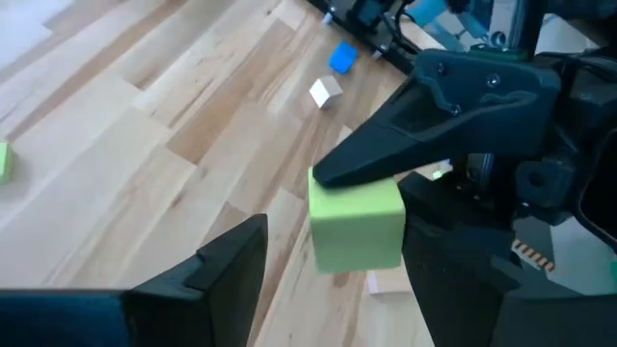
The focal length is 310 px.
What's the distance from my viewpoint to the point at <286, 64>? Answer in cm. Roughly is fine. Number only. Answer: 45
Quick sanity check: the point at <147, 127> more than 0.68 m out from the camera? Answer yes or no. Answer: no
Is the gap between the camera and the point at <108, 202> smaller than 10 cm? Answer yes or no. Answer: no
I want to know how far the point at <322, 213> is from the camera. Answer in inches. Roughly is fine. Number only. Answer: 4
